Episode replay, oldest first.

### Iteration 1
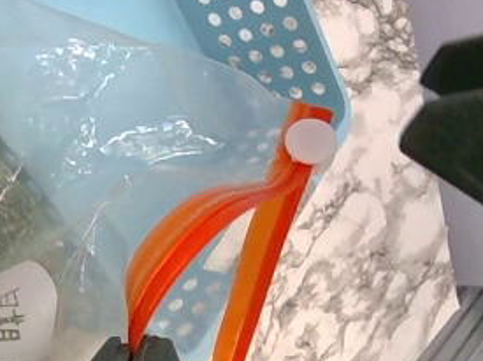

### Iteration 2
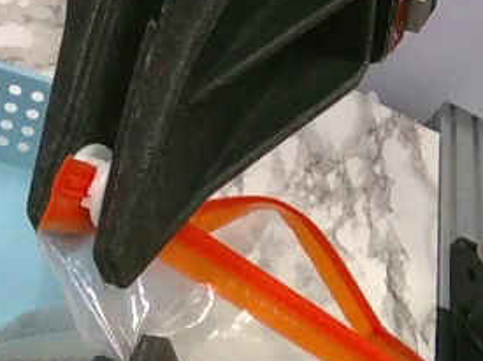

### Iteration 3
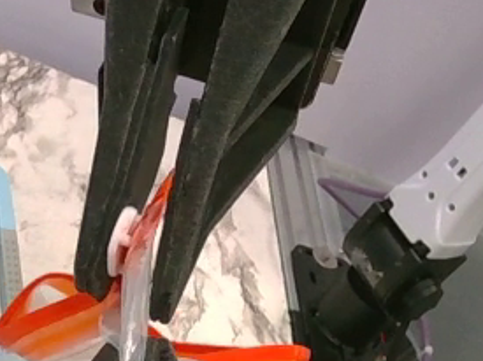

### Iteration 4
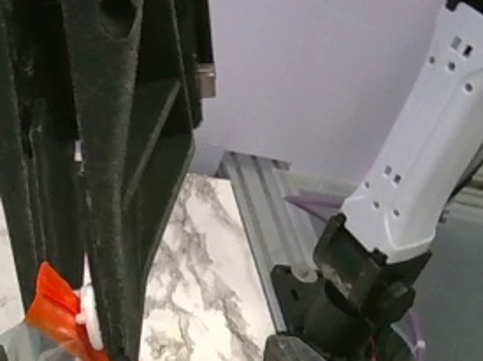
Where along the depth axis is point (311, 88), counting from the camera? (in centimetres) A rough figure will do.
approximately 86 cm
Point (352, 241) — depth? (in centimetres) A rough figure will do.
approximately 58 cm
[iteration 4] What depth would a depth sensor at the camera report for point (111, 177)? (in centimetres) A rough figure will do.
approximately 15 cm
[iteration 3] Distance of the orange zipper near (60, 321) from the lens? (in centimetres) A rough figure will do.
approximately 19 cm
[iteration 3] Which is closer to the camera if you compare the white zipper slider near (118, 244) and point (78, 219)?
the white zipper slider near (118, 244)
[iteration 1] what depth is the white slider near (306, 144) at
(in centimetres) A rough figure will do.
approximately 15 cm
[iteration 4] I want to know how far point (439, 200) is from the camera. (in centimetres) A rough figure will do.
approximately 53 cm
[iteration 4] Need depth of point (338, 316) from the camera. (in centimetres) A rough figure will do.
approximately 62 cm
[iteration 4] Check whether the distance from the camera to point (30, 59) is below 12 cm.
no
